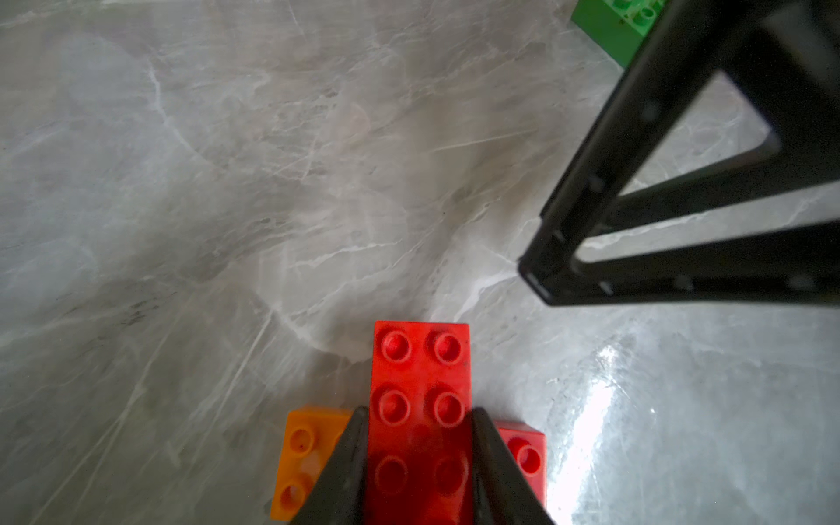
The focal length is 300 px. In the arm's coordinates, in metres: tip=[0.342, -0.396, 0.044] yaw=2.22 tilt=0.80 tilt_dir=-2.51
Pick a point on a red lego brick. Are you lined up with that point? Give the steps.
Red lego brick: pixel (418, 489)
Going straight down, the gripper lands at: (418, 425)
Gap right in the image ~ 0.000 m
Gap up in the image ~ -0.013 m
Image right, in the arm's axes = (cos(yaw), sin(yaw)) = (cos(2.22), sin(2.22)) = (-0.605, 0.797)
Image up, in the arm's axes = (-sin(yaw), cos(yaw)) = (-0.797, -0.605)
Move = gap right * image right + gap up * image up = 0.000 * (-0.605, 0.797) + (-0.013) * (-0.797, -0.605) = (0.010, 0.008) m
Target = tip + move = (0.342, -0.396) + (0.010, 0.008) = (0.352, -0.388) m
Distance to move = sqrt(0.010**2 + 0.008**2) = 0.013 m
Lined up (within 0.02 m)? 0.013 < 0.02, so yes
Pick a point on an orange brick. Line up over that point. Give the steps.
Orange brick: pixel (316, 425)
Going straight down, the gripper lands at: (418, 425)
Gap right in the image ~ -0.037 m
Gap up in the image ~ -0.002 m
Image right, in the arm's axes = (cos(yaw), sin(yaw)) = (cos(2.22), sin(2.22)) = (-0.605, 0.797)
Image up, in the arm's axes = (-sin(yaw), cos(yaw)) = (-0.797, -0.605)
Move = gap right * image right + gap up * image up = -0.037 * (-0.605, 0.797) + (-0.002) * (-0.797, -0.605) = (0.024, -0.028) m
Target = tip + move = (0.342, -0.396) + (0.024, -0.028) = (0.366, -0.424) m
Distance to move = sqrt(0.024**2 + (-0.028)**2) = 0.037 m
Already lined up (within 0.02 m)? 0.037 >= 0.02, so no
